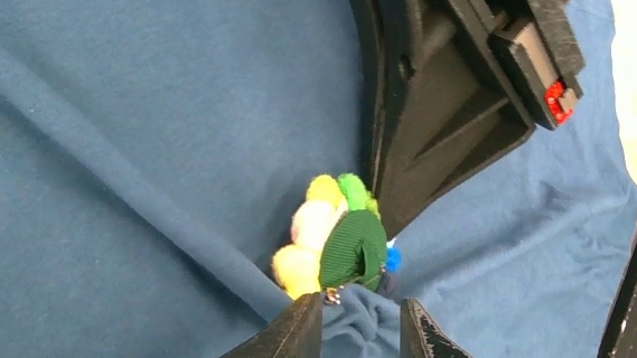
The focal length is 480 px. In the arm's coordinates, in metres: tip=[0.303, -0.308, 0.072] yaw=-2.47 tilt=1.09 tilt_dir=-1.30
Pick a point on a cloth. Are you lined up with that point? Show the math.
Cloth: at (132, 88)
Where the gripper would land if lowered vertically: (282, 300)
Error right in the picture ≈ -0.059 m
Error up in the picture ≈ 0.071 m
Picture right, in the arm's axes = (cos(yaw), sin(yaw)) = (cos(-2.47), sin(-2.47)) = (-0.783, -0.622)
Picture up, in the arm's axes = (-sin(yaw), cos(yaw)) = (0.622, -0.783)
Move = error right * picture right + error up * picture up = -0.059 * (-0.783, -0.622) + 0.071 * (0.622, -0.783) = (0.090, -0.019) m
New position = tip + move = (0.303, -0.308) + (0.090, -0.019) = (0.393, -0.327) m
Distance to move = sqrt(0.090^2 + (-0.019)^2) = 0.092 m
Lined up (within 0.02 m)? 0.092 >= 0.02, so no
